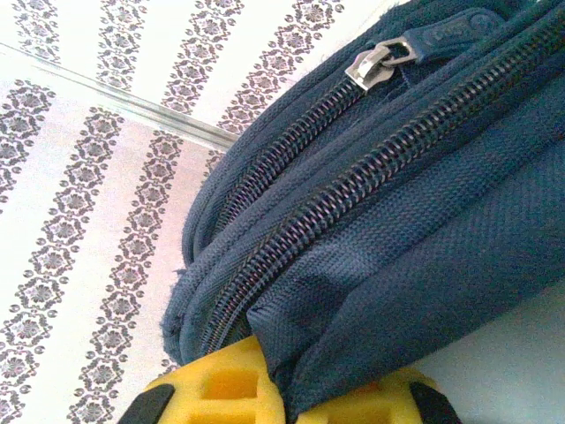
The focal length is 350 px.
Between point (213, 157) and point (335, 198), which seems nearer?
point (335, 198)

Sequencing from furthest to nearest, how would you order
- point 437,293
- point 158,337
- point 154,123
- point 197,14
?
point 154,123
point 158,337
point 197,14
point 437,293

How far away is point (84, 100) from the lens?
73.7 centimetres

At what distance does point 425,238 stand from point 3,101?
85.1cm

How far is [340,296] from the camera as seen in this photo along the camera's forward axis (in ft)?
0.23

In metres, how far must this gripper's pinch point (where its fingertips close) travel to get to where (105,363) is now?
0.66

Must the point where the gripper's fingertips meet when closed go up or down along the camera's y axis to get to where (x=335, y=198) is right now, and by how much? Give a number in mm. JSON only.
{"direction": "up", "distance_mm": 39}

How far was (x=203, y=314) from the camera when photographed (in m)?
0.09

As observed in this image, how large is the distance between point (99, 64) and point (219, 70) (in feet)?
0.81

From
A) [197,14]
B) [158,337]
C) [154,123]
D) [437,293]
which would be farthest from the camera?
[154,123]

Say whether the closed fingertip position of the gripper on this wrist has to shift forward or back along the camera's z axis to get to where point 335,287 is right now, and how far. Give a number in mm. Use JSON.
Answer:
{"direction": "back", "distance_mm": 24}

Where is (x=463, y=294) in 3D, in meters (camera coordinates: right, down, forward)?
(0.032, 0.014, 0.061)

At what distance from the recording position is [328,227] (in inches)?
2.84

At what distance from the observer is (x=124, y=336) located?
0.65 m

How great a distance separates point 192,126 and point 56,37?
11.99 inches

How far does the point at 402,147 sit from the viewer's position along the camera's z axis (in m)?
0.07

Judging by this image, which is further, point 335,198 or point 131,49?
point 131,49

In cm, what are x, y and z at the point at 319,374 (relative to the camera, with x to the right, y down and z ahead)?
(0.7, 2.9, 6.4)

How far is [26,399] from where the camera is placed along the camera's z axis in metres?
0.55

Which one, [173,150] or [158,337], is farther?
[173,150]

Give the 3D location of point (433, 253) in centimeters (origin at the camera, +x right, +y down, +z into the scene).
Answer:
(2.8, 0.7, 6.3)

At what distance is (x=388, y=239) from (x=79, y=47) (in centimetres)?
79.0

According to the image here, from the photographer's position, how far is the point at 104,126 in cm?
74.2

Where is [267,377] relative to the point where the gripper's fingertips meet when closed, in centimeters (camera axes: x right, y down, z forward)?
(-0.4, -0.4, -2.7)

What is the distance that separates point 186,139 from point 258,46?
1.012 feet

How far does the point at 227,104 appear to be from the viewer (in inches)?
29.96

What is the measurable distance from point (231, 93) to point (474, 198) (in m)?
0.72
